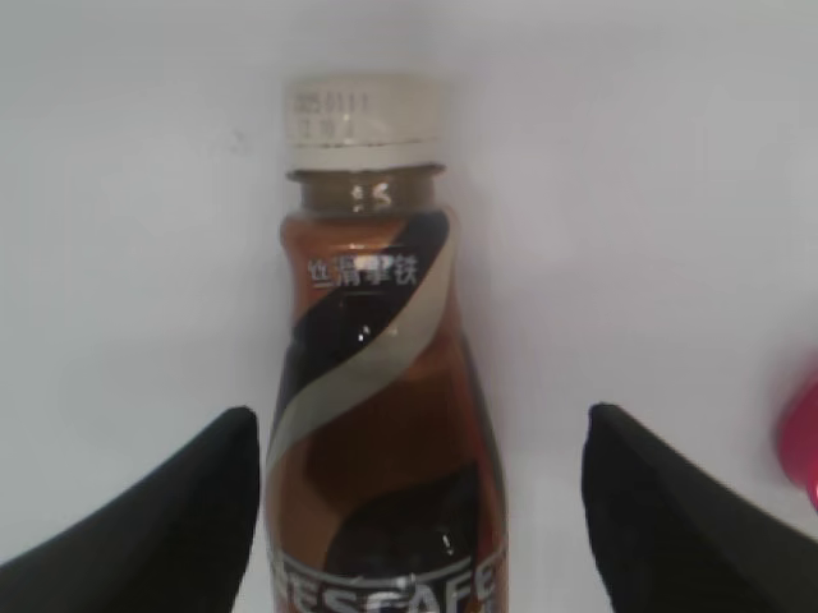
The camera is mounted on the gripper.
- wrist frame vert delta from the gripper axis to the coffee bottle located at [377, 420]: up: 7 mm
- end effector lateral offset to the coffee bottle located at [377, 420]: left: 8 mm
